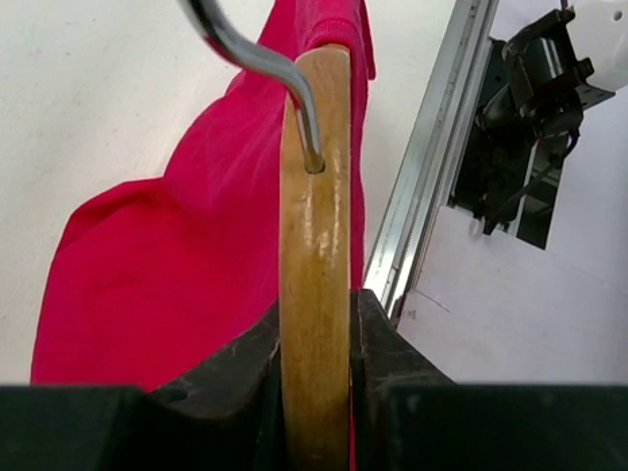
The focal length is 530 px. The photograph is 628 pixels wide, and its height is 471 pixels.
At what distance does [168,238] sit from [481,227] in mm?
292

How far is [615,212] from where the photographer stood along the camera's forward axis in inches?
21.71

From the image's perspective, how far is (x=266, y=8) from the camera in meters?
0.524

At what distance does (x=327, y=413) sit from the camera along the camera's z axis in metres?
0.090

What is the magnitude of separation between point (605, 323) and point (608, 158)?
0.185 metres

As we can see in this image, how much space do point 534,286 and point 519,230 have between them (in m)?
0.059

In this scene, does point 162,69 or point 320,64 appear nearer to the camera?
point 320,64

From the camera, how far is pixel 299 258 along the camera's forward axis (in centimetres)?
8.8

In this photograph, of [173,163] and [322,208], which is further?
[173,163]

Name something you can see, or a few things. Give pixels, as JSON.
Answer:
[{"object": "silver hook", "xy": [246, 46]}]

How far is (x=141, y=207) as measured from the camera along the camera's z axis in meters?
0.446

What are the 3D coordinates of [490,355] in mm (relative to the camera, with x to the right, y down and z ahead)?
(164, 112, 481)

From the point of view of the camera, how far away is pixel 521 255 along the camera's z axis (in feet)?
1.689

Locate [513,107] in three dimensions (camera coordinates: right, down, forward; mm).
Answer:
(182, -117, 471)

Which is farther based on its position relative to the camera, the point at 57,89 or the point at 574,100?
the point at 57,89

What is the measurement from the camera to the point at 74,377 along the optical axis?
399mm

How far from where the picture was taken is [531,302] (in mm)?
503

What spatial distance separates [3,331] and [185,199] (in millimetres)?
168
